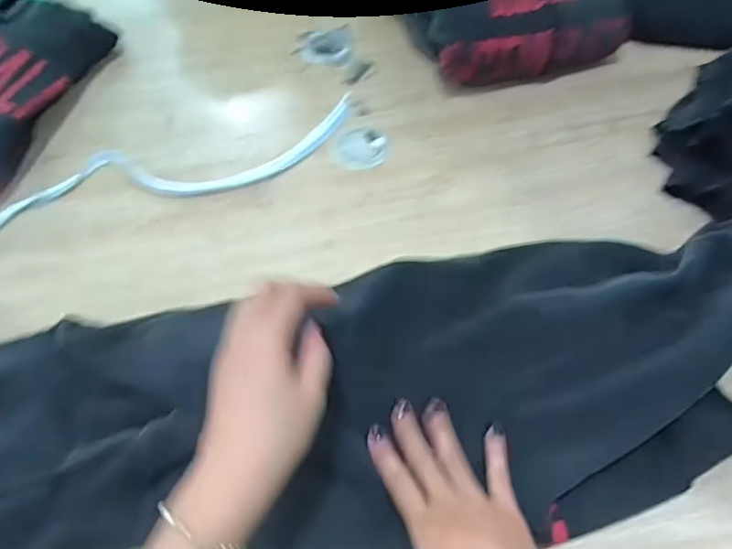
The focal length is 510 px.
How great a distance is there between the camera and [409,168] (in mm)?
586

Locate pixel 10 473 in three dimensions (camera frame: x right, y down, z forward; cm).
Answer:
(-27.5, 15.4, 39.6)

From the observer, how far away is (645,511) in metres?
0.395

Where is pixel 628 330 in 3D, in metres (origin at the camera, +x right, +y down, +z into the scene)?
(0.214, 0.046, 0.417)

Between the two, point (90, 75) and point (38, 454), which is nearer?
point (38, 454)

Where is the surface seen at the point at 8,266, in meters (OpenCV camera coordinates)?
(-0.366, -0.008, 0.524)

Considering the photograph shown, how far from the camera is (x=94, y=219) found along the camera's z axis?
1.765ft

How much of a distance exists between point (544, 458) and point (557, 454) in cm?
1.0

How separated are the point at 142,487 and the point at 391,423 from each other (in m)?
0.196

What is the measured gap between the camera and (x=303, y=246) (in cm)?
52.6

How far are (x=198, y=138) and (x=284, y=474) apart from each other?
1.519 ft

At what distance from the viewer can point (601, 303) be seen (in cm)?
42.4

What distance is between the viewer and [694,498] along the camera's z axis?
39.8 cm

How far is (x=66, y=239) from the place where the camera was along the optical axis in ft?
1.736

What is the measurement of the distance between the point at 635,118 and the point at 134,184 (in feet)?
1.898

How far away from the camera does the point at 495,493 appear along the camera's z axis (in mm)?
360

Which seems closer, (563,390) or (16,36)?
(563,390)

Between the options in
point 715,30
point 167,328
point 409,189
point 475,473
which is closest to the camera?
point 475,473

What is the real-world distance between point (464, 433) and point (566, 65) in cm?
48.5

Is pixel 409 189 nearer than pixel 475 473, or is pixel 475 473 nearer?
pixel 475 473

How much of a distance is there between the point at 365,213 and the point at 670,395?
0.326 meters

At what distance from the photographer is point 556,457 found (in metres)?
0.387

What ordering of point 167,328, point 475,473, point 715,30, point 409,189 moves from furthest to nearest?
point 715,30
point 409,189
point 167,328
point 475,473
